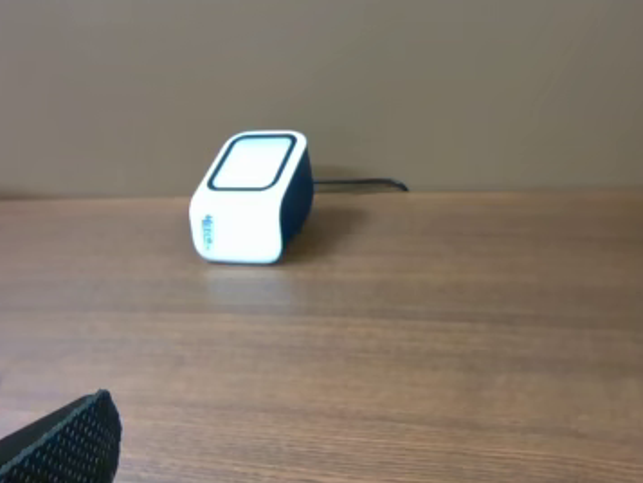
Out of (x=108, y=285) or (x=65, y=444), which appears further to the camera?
(x=108, y=285)

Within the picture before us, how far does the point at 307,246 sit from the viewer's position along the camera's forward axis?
22.19 inches

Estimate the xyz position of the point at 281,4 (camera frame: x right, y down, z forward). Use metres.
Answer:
(-0.038, -0.235, 0.576)

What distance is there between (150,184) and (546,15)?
0.488 metres

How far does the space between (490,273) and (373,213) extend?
0.167 m

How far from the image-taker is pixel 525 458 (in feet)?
0.996

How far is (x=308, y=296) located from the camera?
0.482m

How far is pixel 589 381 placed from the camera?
34.3 cm

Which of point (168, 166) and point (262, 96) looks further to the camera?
point (168, 166)

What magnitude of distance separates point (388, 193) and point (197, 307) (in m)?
0.247

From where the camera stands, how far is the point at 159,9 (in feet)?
2.020

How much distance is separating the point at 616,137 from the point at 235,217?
0.377 metres

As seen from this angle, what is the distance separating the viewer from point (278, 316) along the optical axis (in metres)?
0.465

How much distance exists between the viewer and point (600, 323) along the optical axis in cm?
38.6

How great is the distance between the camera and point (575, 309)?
406mm

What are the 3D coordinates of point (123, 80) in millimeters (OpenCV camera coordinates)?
(-216, -179, 670)

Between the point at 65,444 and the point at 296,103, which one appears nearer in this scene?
the point at 65,444
